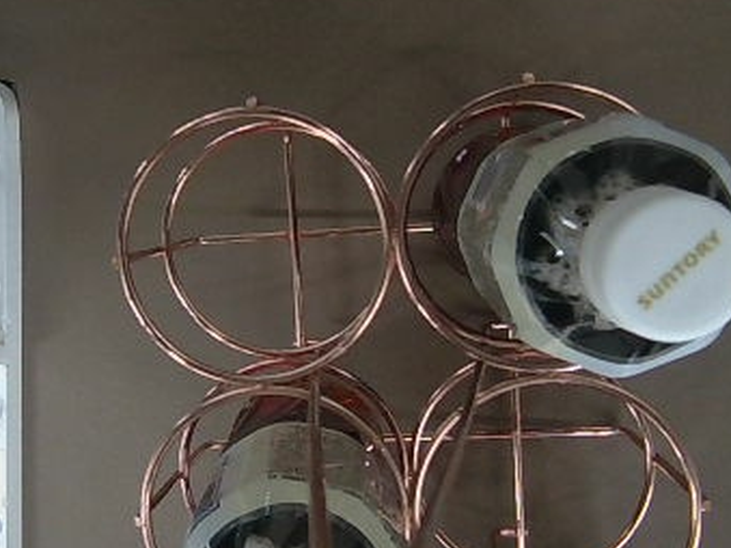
the surface at (1,257) range from camera:
460 mm
straight-line distance the surface at (111,139) to the surface at (1,257):
77 mm
sensor-to-surface at (650,7) distance:
407 mm
more distant of the surface at (598,331) / the surface at (643,385):
the surface at (643,385)
the surface at (359,188) camera depth:
435 mm
